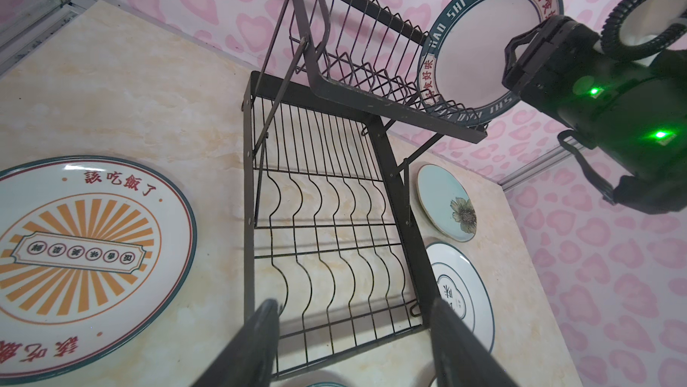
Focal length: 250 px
Query: Would a person carrying the orange sunburst plate at (78, 249) over to the navy lettered-rim plate at (466, 56) have to move it toward the right or the left side of the photo?
Result: right
Query: Take the orange sunburst plate at (78, 249) as the reference point: in the frame, is the navy lettered-rim plate at (466, 56) up or down from it?
Result: up
Query: If the gripper moves 20 centimetres forward, will its fingertips overshoot the orange sunburst plate at (78, 249)? Write 1 for yes and 0 for no.
Result: 1
